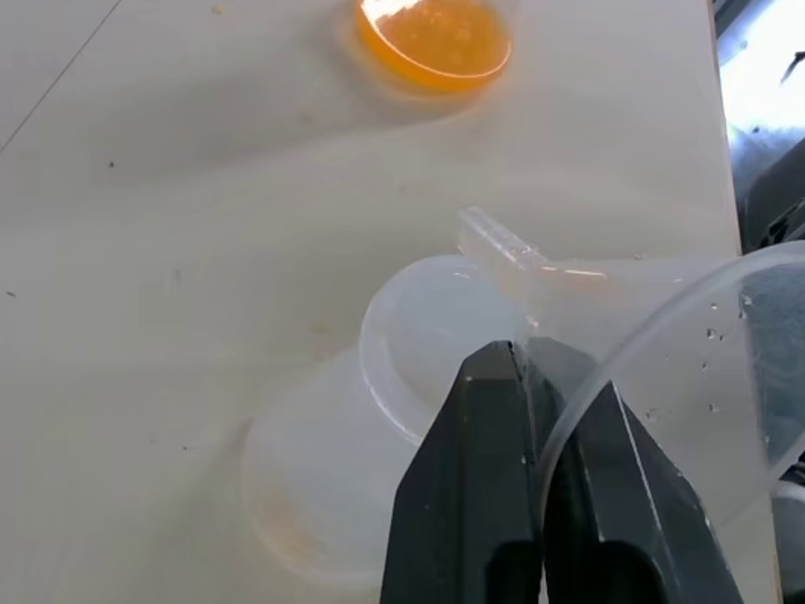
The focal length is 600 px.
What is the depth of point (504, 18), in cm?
35.3
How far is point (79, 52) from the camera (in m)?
0.251
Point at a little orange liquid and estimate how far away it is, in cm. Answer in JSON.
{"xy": [432, 31], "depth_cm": 32.6}
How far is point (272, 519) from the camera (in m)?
0.197
